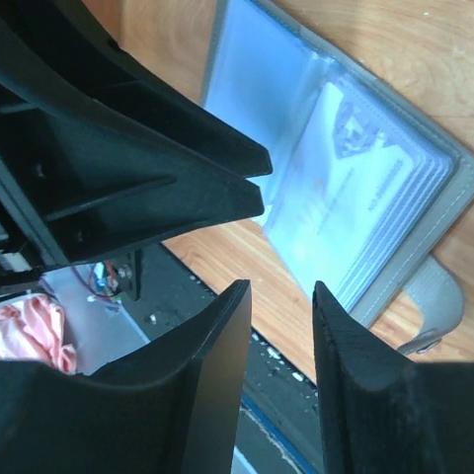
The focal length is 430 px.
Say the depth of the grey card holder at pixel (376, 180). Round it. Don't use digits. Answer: Six inches.
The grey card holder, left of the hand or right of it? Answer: Right.
